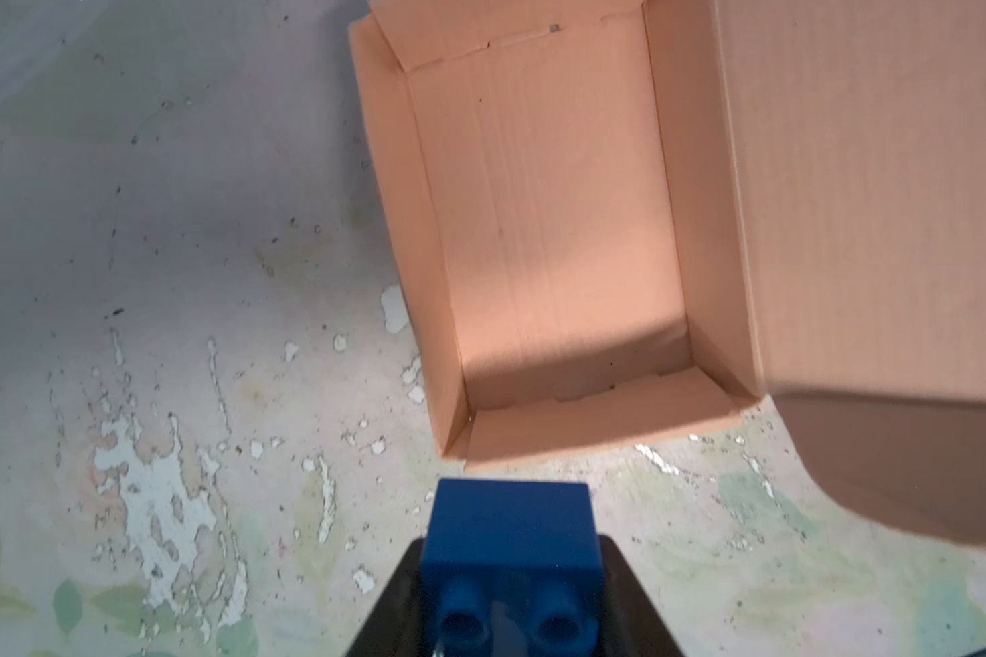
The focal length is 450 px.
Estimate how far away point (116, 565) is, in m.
0.225
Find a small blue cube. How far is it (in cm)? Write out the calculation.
Pixel: (509, 567)
Edges: (420, 569), (603, 569)
Size in pixels = 603 - 420 = 183 px
Physical size ≈ 3.2 cm
Distance from the camera = focal length × physical size / size in pixels = 450 × 3.2 / 183 = 7.9 cm
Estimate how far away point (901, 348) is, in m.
0.130
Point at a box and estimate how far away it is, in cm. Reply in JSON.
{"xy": [786, 160], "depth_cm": 13.9}
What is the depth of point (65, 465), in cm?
22.0
